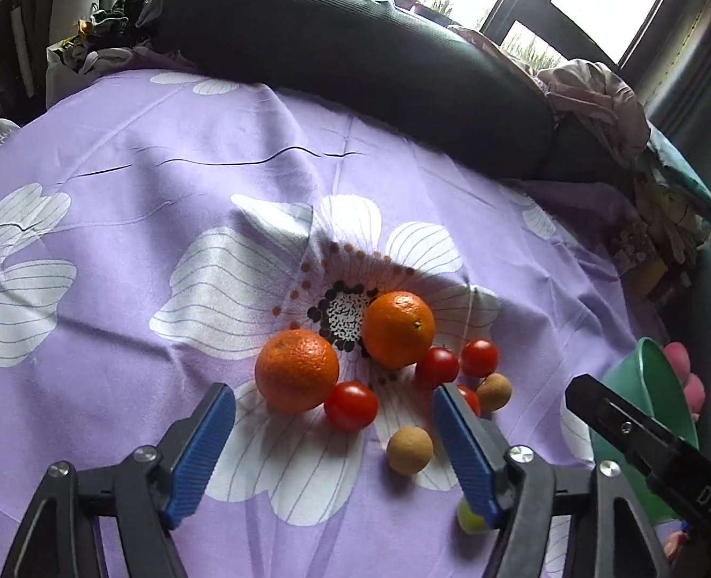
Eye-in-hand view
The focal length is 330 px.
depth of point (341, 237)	217 mm.
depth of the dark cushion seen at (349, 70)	434 mm.
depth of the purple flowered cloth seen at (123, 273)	163 mm.
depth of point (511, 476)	67 mm.
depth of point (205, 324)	147 mm.
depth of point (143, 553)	36 mm.
